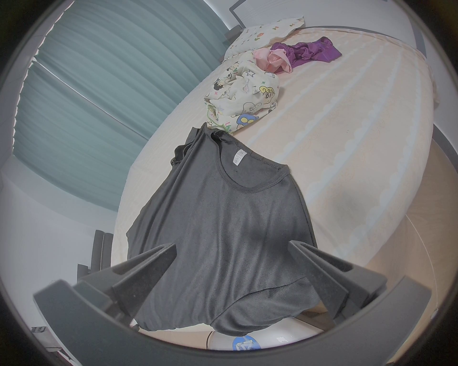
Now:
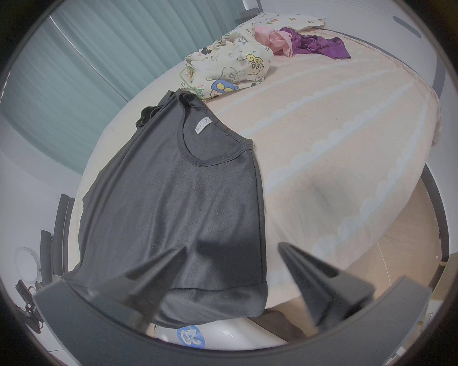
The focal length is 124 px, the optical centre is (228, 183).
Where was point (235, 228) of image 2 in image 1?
[291, 235]
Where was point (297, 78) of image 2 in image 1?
[305, 95]
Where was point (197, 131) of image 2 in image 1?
[236, 163]
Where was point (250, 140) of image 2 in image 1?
[286, 166]
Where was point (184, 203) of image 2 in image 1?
[244, 224]
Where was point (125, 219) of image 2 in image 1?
[185, 247]
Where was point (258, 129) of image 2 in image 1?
[288, 154]
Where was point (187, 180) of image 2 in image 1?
[242, 206]
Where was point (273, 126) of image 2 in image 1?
[299, 148]
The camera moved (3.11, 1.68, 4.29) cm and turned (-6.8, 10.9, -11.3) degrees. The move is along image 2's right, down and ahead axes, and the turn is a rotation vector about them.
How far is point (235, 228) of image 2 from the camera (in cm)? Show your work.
Match in image 1: (291, 235)
Lens distortion: too large to triangulate
Depth ≈ 10.9 cm
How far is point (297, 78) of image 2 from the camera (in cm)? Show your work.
Match in image 1: (305, 95)
Lens distortion: too large to triangulate
Depth ≈ 17.0 cm
